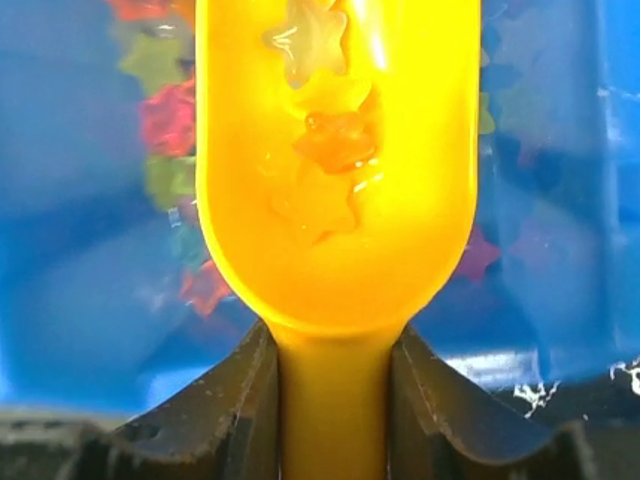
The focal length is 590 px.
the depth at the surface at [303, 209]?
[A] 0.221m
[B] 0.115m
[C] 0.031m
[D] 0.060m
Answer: B
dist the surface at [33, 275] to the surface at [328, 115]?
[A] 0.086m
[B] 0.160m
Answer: A
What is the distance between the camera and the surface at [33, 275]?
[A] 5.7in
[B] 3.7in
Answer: A
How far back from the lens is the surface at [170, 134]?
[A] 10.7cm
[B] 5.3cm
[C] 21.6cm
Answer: C
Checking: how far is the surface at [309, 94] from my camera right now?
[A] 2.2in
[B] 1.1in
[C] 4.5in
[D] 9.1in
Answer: C
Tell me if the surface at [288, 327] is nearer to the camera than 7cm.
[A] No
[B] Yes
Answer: A
